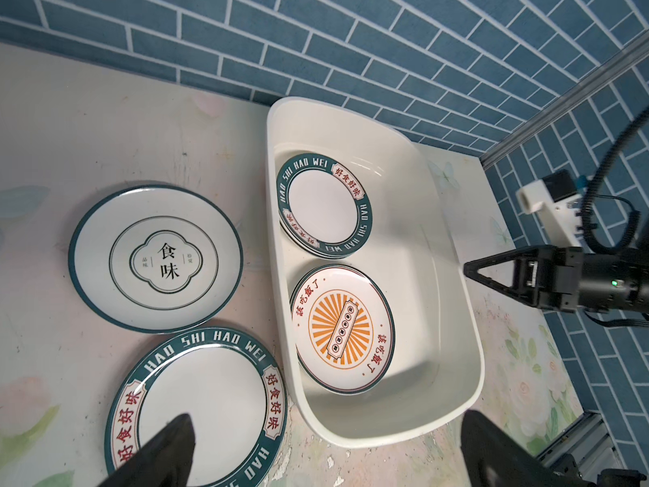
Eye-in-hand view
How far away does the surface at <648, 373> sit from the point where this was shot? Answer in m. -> ~0.595 m
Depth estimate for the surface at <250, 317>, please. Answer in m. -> ~0.368 m
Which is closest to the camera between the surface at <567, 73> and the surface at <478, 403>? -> The surface at <478, 403>
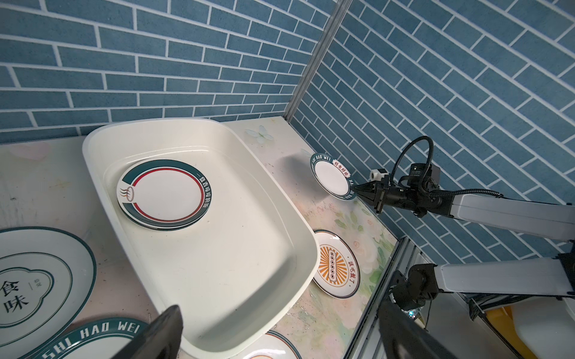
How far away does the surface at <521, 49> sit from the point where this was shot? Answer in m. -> ~0.510 m
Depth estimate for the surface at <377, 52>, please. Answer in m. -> ~0.703 m
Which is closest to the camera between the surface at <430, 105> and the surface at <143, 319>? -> The surface at <143, 319>
